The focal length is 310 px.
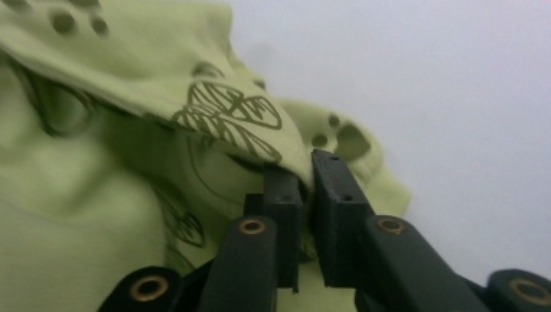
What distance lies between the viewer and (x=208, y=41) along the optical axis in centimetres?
14.7

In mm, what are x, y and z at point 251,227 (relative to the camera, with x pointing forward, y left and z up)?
(71, 5, -16)

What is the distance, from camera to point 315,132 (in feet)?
0.426

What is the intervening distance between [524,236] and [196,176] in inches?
6.02

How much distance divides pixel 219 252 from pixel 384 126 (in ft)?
0.472

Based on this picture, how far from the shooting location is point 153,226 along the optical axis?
0.096 metres

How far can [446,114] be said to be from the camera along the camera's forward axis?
0.609ft

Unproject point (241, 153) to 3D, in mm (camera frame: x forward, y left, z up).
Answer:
(95, 10, 1)

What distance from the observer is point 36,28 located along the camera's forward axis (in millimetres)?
95

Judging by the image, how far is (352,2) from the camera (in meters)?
0.243

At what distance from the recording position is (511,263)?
0.462 ft

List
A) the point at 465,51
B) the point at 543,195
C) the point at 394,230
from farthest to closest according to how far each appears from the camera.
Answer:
the point at 465,51 > the point at 543,195 > the point at 394,230

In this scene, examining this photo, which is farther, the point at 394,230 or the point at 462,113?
the point at 462,113

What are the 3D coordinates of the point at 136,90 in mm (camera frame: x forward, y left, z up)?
(98, 44, 21)

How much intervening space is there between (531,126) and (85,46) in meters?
0.228

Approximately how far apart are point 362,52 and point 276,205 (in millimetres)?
170

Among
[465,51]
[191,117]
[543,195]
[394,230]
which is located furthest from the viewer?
[465,51]

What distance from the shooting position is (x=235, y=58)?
17.6 centimetres

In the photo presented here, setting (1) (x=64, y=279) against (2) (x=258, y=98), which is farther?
(2) (x=258, y=98)

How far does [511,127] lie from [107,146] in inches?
8.20

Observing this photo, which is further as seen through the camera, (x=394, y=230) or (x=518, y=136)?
(x=518, y=136)

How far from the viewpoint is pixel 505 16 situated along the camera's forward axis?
0.787 ft

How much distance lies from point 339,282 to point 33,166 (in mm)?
91
